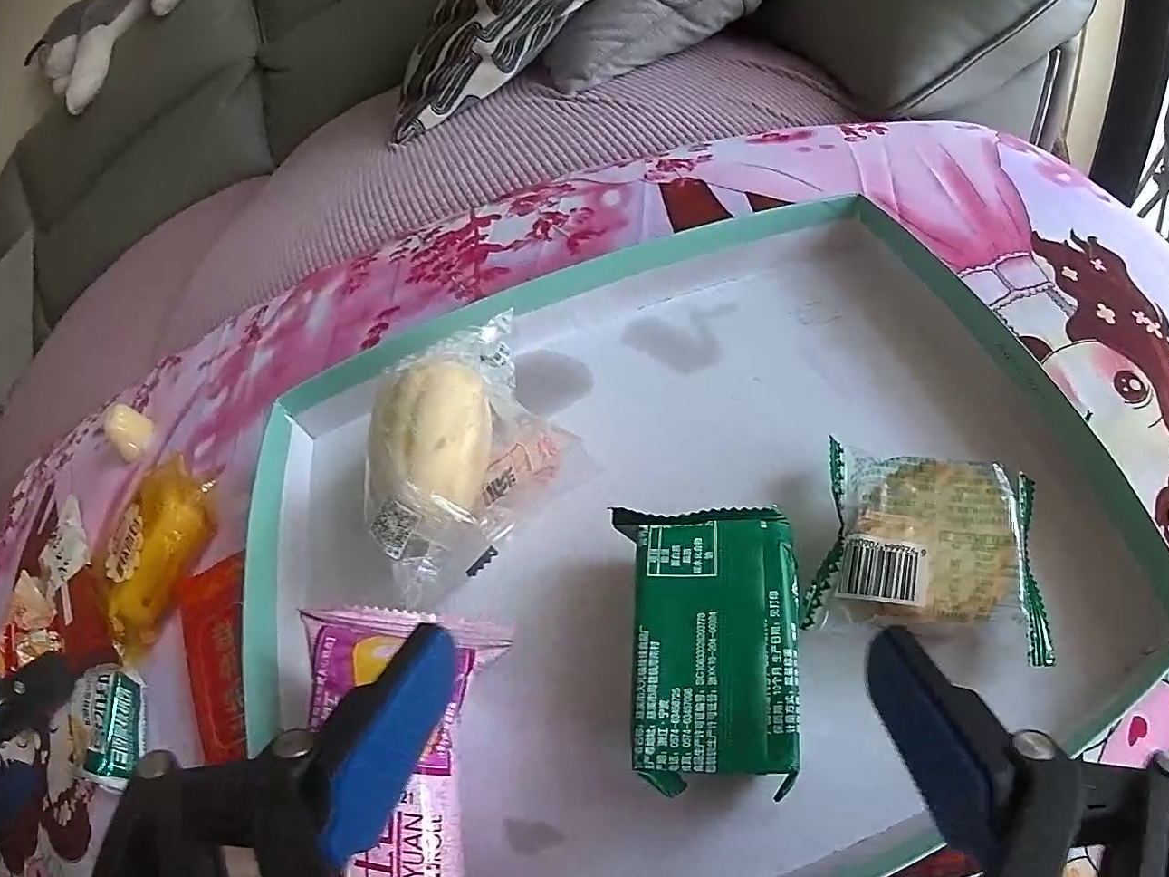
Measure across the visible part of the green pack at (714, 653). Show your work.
Actual size ≈ 4.2 cm
Edges: (632, 654), (799, 653)
Apparent size = √((799 - 632)² + (654 - 653)²) = 167 px
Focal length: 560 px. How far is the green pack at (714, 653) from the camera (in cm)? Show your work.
Depth = focal length · actual size / apparent size = 560 · 4.2 / 167 = 14.1 cm
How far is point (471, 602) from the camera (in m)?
0.178
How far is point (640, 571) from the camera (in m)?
0.147
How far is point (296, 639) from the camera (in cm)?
17.5
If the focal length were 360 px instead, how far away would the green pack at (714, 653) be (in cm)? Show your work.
Depth = focal length · actual size / apparent size = 360 · 4.2 / 167 = 9.1 cm
